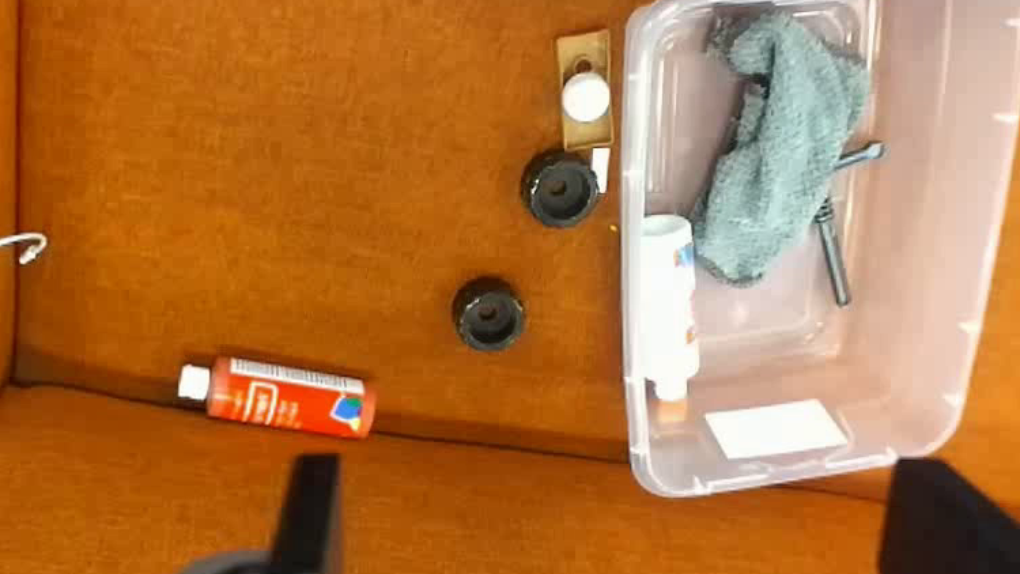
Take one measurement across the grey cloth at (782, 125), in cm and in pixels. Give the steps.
Actual size: about 19.9 cm
Opposite edges: (771, 266), (792, 18)
Size in the image = sqrt((792 - 771)^2 + (266 - 18)^2) = 249 px
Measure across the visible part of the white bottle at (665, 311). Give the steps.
Actual size: about 15.1 cm
Opposite edges: (661, 214), (670, 401)
Size in the image = sqrt((670 - 661)^2 + (401 - 214)^2) = 187 px
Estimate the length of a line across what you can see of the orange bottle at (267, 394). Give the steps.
Actual size: about 17.4 cm
Opposite edges: (180, 380), (375, 413)
Size in the image = sqrt((375 - 180)^2 + (413 - 380)^2) = 198 px
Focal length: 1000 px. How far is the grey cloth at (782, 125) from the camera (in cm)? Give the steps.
Distance from the camera = focal length * actual size / size in the image = 1000 * 19.9 / 249 = 79.9 cm
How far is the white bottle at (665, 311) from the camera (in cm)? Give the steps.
Distance from the camera = focal length * actual size / size in the image = 1000 * 15.1 / 187 = 80.7 cm
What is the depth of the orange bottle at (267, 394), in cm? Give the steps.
Distance from the camera = focal length * actual size / size in the image = 1000 * 17.4 / 198 = 87.9 cm
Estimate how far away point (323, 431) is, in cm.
90.3
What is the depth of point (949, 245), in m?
0.752
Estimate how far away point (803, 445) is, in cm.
77.7
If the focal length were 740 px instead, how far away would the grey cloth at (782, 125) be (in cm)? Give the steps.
Distance from the camera = focal length * actual size / size in the image = 740 * 19.9 / 249 = 59.1 cm
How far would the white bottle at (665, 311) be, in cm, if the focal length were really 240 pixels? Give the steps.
Distance from the camera = focal length * actual size / size in the image = 240 * 15.1 / 187 = 19.4 cm
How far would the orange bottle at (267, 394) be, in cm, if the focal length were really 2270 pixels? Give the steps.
Distance from the camera = focal length * actual size / size in the image = 2270 * 17.4 / 198 = 199.5 cm
